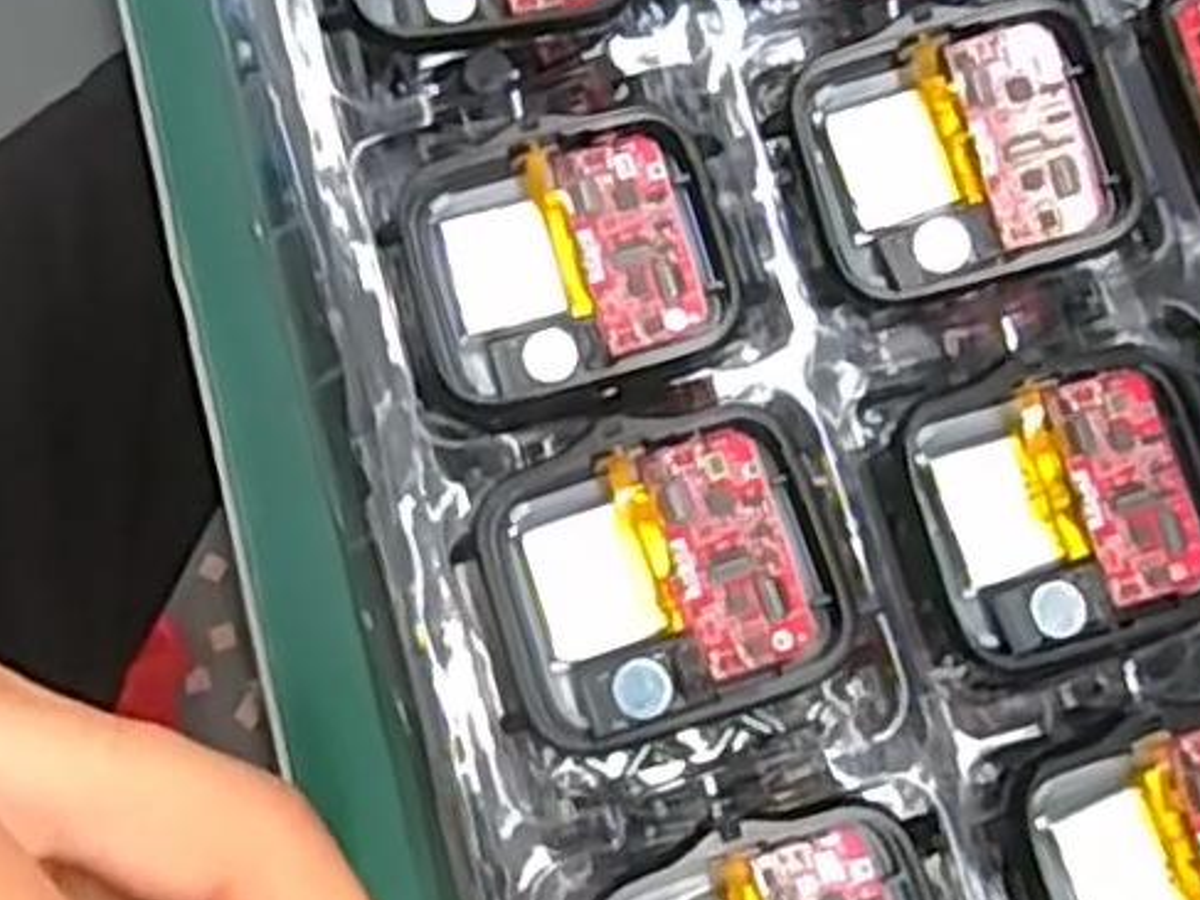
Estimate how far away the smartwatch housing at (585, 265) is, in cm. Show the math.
Edge pixels: (415, 324), (716, 231)
Real span ≈ 4.4 cm
Span in the image = √((716 - 415)² + (324 - 231)²) = 315 px
Focal length ≈ 1460 px
Depth = focal length × real span / span in the image = 1460 × 4.4 / 315 = 20.4 cm
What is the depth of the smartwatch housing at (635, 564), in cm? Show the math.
Edge pixels: (494, 626), (818, 525)
Real span ≈ 4.4 cm
Span in the image = √((818 - 494)² + (626 - 525)²) = 339 px
Depth = focal length × real span / span in the image = 1460 × 4.4 / 339 = 18.9 cm
